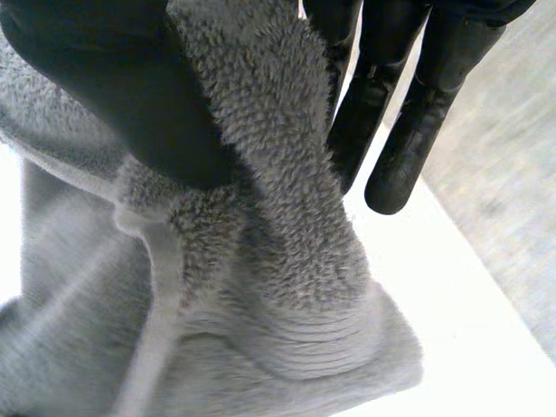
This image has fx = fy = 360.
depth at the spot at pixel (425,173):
66 cm
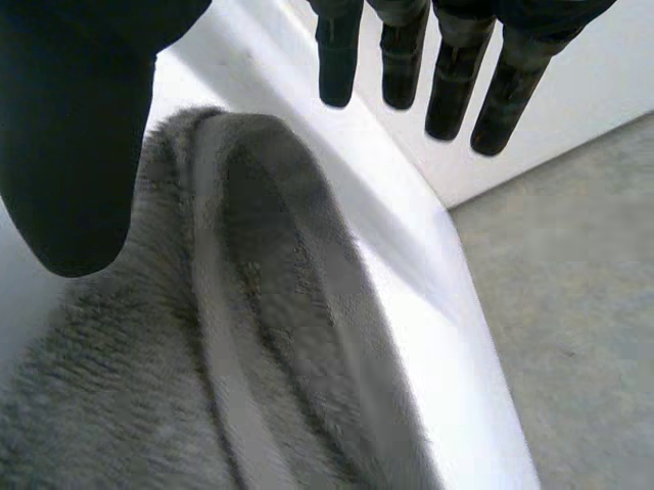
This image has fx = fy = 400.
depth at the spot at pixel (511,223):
76 cm
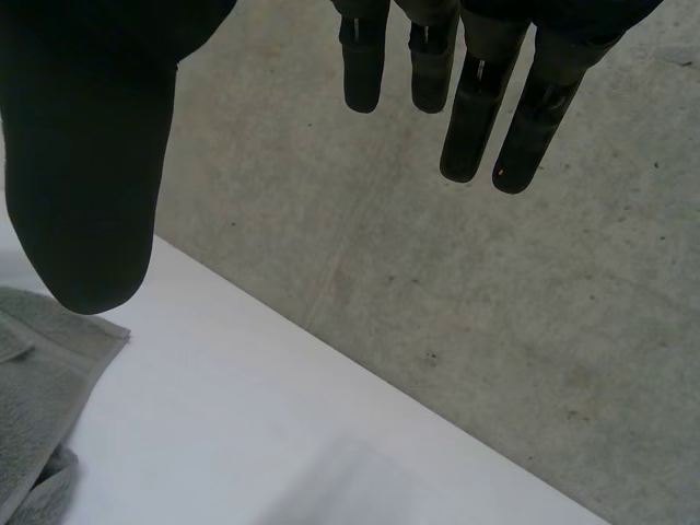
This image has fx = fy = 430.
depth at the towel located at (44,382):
39 cm
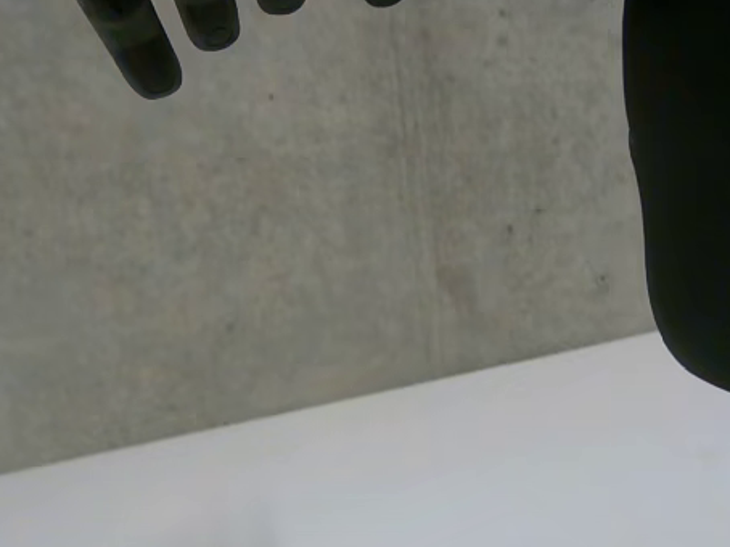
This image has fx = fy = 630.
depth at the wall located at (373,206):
65 cm
